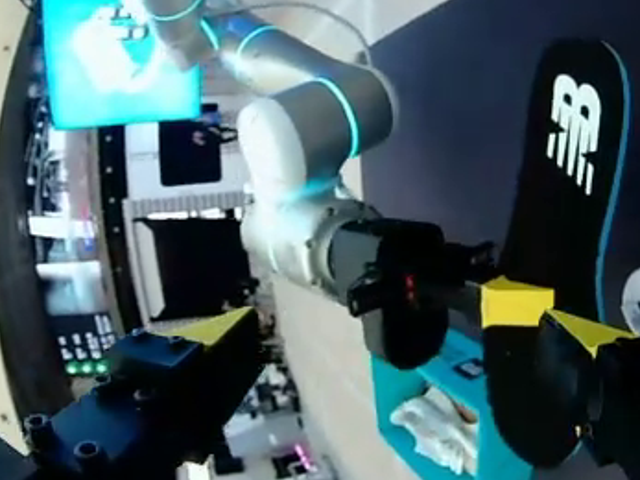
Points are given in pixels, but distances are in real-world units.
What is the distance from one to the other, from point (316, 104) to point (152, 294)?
714.7 centimetres

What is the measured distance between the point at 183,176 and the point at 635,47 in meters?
6.475

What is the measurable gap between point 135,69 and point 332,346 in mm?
3682

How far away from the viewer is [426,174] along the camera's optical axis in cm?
75.6

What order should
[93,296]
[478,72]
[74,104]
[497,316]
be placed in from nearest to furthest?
1. [497,316]
2. [478,72]
3. [74,104]
4. [93,296]

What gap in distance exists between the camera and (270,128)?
0.350 meters

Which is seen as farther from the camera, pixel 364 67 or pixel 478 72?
pixel 478 72

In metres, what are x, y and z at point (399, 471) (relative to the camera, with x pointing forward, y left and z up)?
(3.297, -0.626, -2.302)

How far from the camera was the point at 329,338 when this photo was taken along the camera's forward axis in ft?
14.510

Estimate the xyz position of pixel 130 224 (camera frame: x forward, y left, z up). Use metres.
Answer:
(6.111, 3.254, 0.128)

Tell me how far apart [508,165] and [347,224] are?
13.56 inches

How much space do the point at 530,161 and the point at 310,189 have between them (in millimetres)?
237

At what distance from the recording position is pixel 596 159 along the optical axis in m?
0.147

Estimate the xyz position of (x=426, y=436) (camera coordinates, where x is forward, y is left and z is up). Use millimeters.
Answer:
(711, -193, -412)

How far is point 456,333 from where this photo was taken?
726mm

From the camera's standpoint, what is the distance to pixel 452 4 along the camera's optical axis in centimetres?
57.8

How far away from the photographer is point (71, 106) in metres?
1.239

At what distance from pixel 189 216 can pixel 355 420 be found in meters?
4.326

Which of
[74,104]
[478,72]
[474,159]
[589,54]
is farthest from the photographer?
[74,104]

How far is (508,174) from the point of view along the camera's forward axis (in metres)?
0.536

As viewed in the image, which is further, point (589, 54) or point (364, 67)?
point (364, 67)

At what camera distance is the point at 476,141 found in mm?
593
